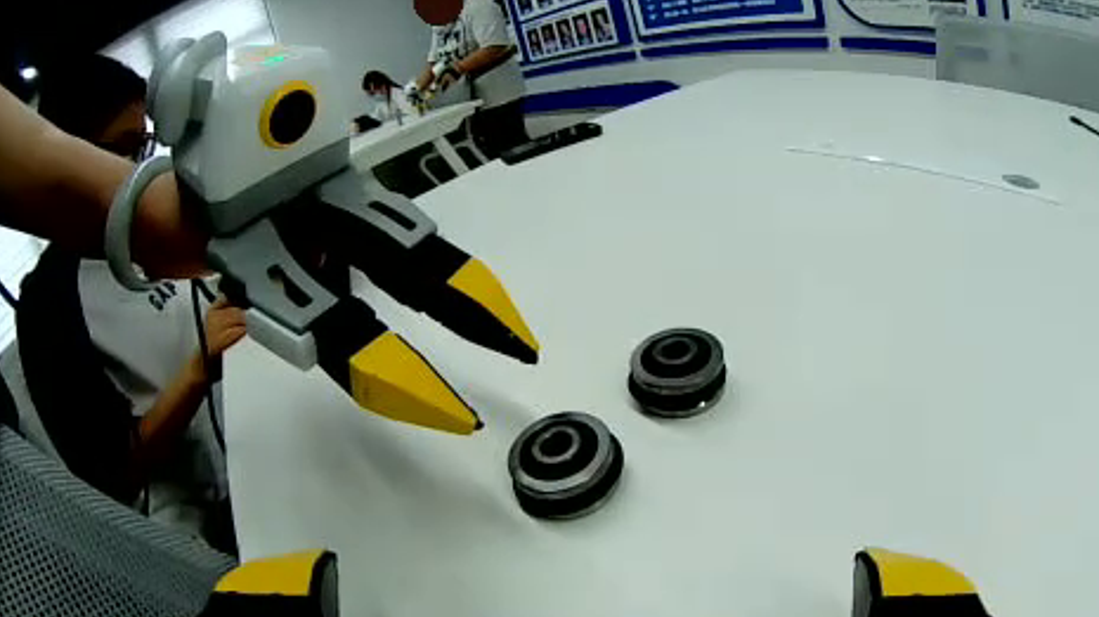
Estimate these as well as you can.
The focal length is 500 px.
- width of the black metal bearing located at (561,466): 4 centimetres
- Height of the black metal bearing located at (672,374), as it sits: 2 centimetres
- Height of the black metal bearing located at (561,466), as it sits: 2 centimetres
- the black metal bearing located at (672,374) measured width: 4 centimetres
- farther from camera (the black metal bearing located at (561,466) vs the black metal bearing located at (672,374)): the black metal bearing located at (672,374)
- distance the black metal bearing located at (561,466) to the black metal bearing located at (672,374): 6 centimetres
